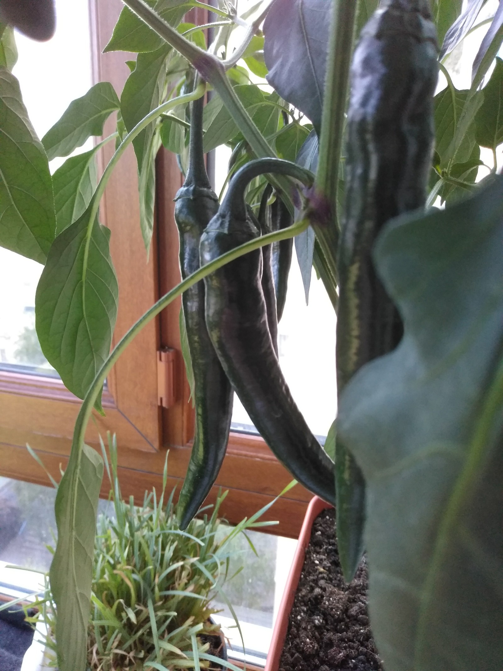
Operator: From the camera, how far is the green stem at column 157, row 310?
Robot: 206 millimetres.
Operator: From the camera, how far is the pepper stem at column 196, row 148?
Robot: 237 millimetres.
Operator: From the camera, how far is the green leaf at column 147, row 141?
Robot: 268 millimetres.
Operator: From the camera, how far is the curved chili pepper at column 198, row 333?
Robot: 233 millimetres.
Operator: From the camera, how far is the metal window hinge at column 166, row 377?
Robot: 510 millimetres.
